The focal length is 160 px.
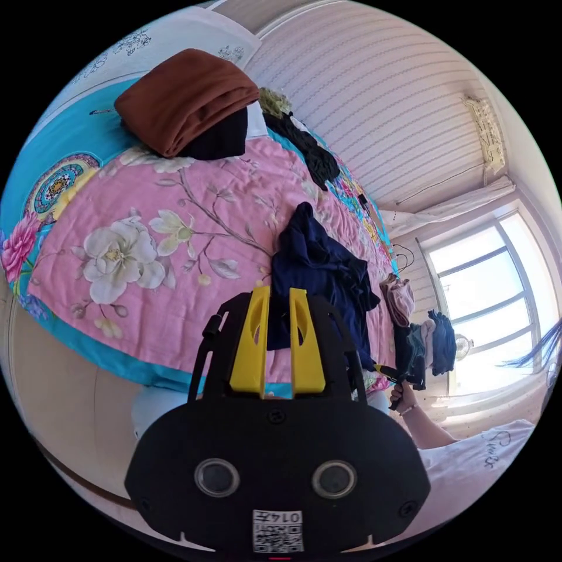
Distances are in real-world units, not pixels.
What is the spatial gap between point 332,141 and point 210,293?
6.547 feet

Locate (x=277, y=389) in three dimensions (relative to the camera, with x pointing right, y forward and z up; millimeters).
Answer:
(-10, 278, -195)

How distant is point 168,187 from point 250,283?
228 millimetres

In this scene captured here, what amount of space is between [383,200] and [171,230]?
2413mm

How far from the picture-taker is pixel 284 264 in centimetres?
33.7

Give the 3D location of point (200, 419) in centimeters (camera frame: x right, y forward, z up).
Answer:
(-2.9, 4.2, -4.6)

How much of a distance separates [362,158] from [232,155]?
1850 mm

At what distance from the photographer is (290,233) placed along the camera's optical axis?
351 mm

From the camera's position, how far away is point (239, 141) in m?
0.294

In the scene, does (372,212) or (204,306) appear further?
(372,212)

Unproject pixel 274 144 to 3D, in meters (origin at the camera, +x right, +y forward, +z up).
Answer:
(-0.035, 0.516, 0.569)

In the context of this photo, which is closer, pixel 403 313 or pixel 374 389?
pixel 374 389

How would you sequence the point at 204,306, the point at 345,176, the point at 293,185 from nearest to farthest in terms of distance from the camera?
the point at 204,306 < the point at 293,185 < the point at 345,176

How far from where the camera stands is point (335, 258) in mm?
492

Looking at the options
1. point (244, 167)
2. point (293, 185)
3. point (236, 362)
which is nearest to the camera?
point (236, 362)

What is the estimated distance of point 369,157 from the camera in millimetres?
1353

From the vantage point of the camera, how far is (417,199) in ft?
5.179

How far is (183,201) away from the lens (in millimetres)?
226

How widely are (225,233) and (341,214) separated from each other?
1.927 ft

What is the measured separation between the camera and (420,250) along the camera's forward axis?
1.691 metres

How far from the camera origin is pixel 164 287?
187 millimetres

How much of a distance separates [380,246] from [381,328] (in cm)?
85.0

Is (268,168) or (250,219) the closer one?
(250,219)
